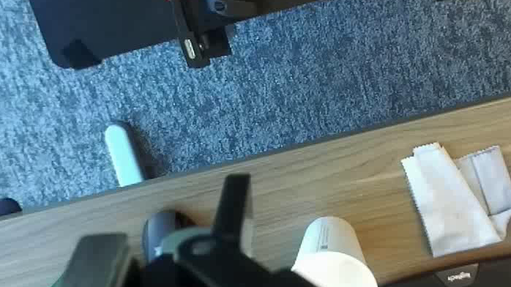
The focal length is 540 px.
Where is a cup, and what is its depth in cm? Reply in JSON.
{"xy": [331, 267], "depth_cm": 49.5}
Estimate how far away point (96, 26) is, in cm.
55.0
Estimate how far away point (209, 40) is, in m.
0.542
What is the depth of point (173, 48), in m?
1.293
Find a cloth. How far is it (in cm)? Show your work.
Location: (465, 194)
Edge pixels: (417, 208), (509, 177)
Size in pixels = √((509 - 417)² + (208 - 177)²) = 97 px
Physical size ≈ 10.2 cm
Distance = focal length × physical size / size in pixels = 540 × 10.2 / 97 = 56.8 cm
